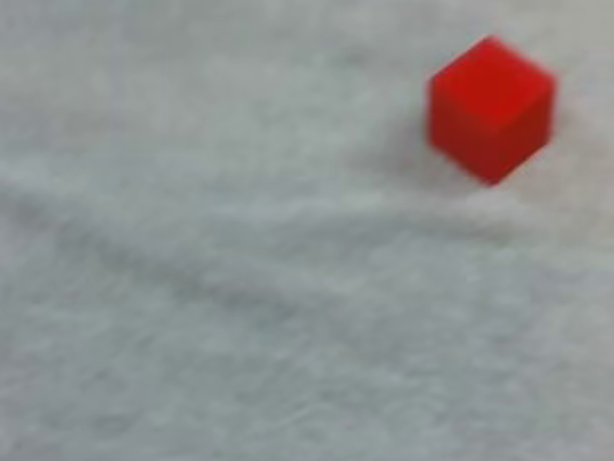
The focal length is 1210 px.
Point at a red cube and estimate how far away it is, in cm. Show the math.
Location: (491, 98)
Edges: (438, 72), (544, 146)
Apparent size = √((544 - 438)² + (146 - 72)²) = 129 px
Actual size ≈ 5.8 cm
Distance from the camera = focal length × actual size / apparent size = 1210 × 5.8 / 129 = 54.4 cm
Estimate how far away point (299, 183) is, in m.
0.52
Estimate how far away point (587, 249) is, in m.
0.50
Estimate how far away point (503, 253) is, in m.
0.50
